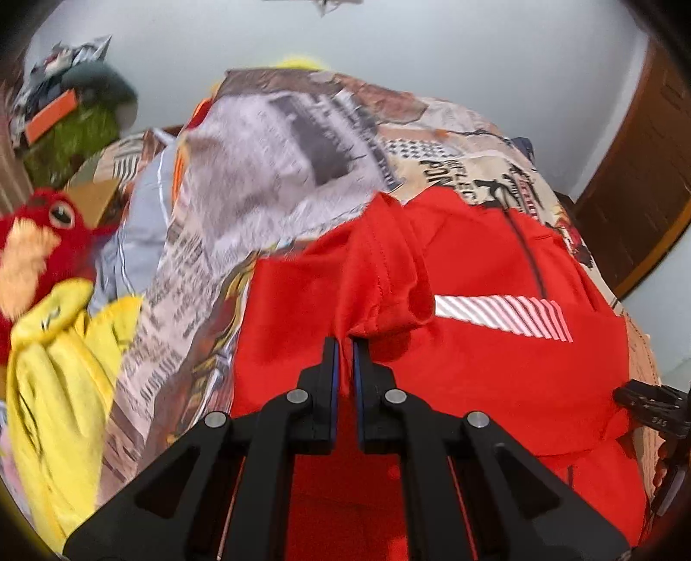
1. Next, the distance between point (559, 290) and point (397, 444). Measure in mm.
approximately 266 mm
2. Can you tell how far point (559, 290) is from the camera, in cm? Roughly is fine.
approximately 22 cm
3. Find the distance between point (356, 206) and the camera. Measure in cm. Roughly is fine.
approximately 36 cm
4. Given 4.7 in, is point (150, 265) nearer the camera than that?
no
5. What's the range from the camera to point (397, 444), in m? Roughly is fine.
approximately 0.06 m
